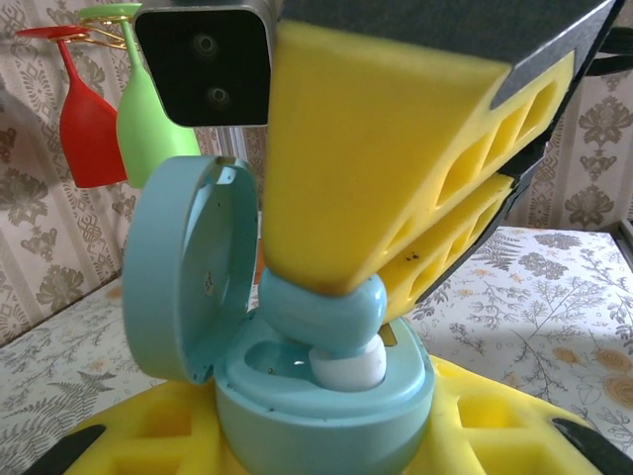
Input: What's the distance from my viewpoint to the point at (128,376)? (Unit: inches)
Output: 15.7 in.
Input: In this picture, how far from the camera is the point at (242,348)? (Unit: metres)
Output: 0.067 m.
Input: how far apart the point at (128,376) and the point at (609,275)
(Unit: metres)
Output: 0.581 m.
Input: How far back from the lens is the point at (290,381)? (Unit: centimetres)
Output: 5.9 cm.
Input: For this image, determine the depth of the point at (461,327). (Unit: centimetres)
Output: 42.0 cm.
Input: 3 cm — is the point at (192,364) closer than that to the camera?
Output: Nope.
